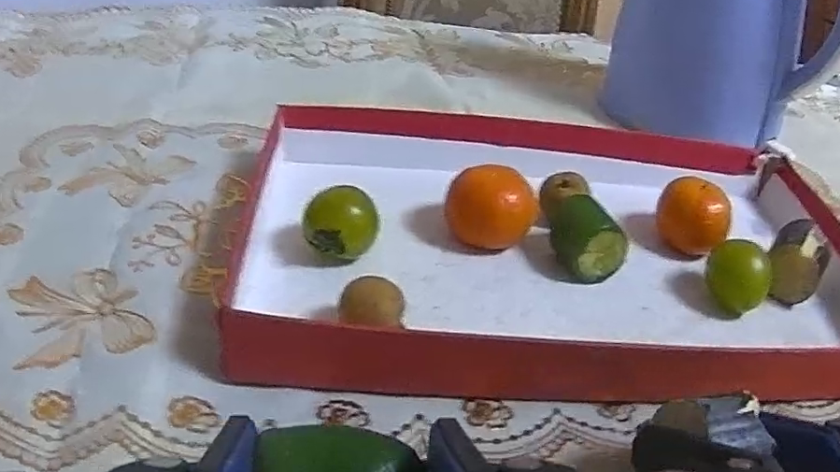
1. Which of the blue kettle @ (706, 40) or the small brown fruit @ (369, 302) could be slid left, as the camera sees it, without getting any closer to the other?
the small brown fruit
2. Suppose a sound pulse were emitted from the camera. Which would it hit later, the small brown fruit @ (369, 302) or the blue kettle @ (706, 40)?
the blue kettle
3. Would pushing the small brown fruit @ (369, 302) to the right, as seen from the camera, move it toward the blue kettle @ (706, 40)?
yes
4. Poking the red-rimmed white tray @ (551, 352) so it moves toward the image's vertical centre line: left or right side?
right
5. If a radar at the camera scanned the scene, which of the blue kettle @ (706, 40) or the small brown fruit @ (369, 302) would give the shorter echo delay?
the small brown fruit
6. Calling sorted(objects, key=lambda o: o.y) on pixel coordinates with y pointing down, which is last, the small brown fruit @ (369, 302) or the blue kettle @ (706, 40)?
the small brown fruit
